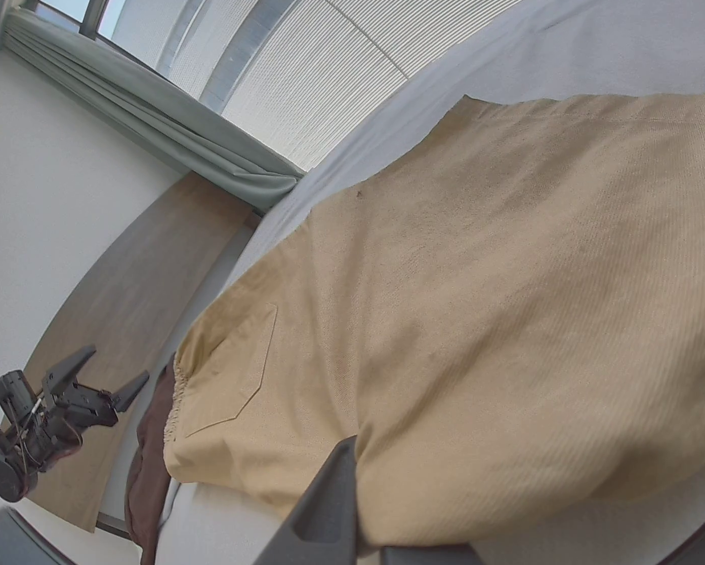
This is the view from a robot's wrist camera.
The spot at <246, 72> lies at roughly 35.9 inches from the camera.
The spot at <402, 108> appears at a camera distance of 18.7 inches.
In camera coordinates, the spot at <365, 165> has a depth of 14.7 inches.
The camera sees the spot at <420, 93> at a depth of 17.7 inches.
distance from the spot at <402, 108> to the spot at <131, 218> is roughly 44.2 inches
The distance between the lens and the spot at <195, 109> is 37.3 inches.
